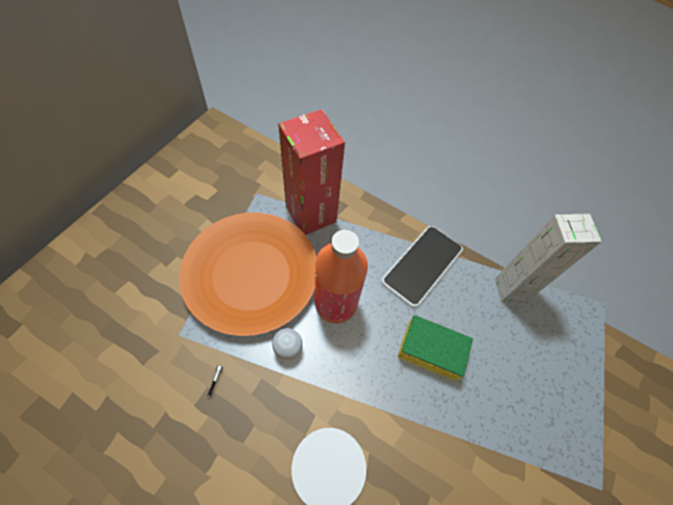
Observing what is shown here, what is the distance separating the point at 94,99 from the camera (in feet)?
2.011

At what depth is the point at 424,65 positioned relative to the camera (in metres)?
2.206

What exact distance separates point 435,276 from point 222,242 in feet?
1.123

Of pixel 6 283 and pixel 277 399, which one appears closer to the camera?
pixel 277 399

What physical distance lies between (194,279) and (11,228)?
280 millimetres

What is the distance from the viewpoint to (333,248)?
1.497ft

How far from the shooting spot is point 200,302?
59.3 cm

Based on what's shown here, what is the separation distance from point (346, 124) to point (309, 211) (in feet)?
4.770

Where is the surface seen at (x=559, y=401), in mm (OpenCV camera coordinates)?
(312, 208, 570)

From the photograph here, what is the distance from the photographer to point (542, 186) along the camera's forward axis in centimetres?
184.7

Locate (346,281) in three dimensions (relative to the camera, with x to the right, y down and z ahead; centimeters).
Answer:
(1.2, 3.4, 48.6)

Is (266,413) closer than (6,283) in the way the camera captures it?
Yes

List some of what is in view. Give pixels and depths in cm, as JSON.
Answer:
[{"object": "bottle", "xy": [340, 278], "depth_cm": 48.3}, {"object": "box", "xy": [311, 169], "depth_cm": 53.8}, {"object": "sponge", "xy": [435, 348], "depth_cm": 56.0}]

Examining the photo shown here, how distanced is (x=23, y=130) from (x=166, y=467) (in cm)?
48.0

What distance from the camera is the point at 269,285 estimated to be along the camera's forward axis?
624mm

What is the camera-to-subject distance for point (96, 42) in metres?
0.571

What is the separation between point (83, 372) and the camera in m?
0.552

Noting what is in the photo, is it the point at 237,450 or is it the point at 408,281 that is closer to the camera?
the point at 237,450
